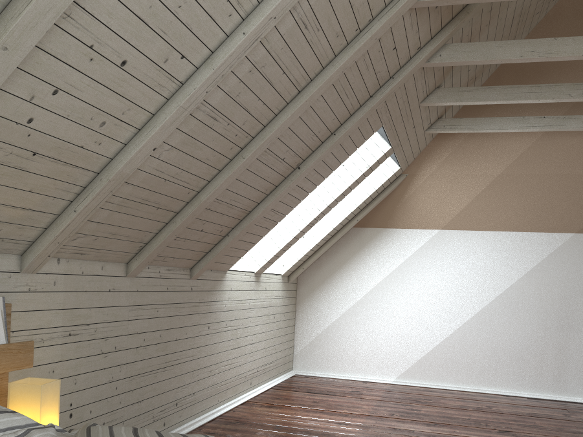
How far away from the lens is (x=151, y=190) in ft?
6.71

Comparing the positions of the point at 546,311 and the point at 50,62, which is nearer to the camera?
the point at 50,62

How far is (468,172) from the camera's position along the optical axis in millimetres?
4366

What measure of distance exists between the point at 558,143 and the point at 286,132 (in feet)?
8.26

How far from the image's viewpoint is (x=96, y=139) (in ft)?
5.33

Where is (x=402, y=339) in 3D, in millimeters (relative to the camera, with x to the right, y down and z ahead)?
(920, 998, 4633)

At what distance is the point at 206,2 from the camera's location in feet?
4.97

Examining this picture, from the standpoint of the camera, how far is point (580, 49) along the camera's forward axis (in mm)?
2626

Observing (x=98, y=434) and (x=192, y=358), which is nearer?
(x=98, y=434)

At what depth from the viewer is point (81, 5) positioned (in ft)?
4.13

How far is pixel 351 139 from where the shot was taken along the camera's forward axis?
3.10 m

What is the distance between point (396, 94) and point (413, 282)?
208cm

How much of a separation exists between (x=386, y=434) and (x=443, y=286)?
186 cm

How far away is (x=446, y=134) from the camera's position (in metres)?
4.27

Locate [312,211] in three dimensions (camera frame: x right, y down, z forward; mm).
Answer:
(142, -41, 3809)

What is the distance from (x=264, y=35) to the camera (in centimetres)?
172

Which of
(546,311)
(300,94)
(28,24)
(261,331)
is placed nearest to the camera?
(28,24)

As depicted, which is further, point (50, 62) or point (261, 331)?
point (261, 331)

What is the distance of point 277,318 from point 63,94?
3215 mm

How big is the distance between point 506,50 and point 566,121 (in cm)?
129

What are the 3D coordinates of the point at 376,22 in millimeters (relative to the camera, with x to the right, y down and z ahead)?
(311, -711, 2195)

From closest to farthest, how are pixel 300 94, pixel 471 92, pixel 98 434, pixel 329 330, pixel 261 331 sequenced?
pixel 98 434
pixel 300 94
pixel 471 92
pixel 261 331
pixel 329 330

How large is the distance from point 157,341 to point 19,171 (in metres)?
1.30
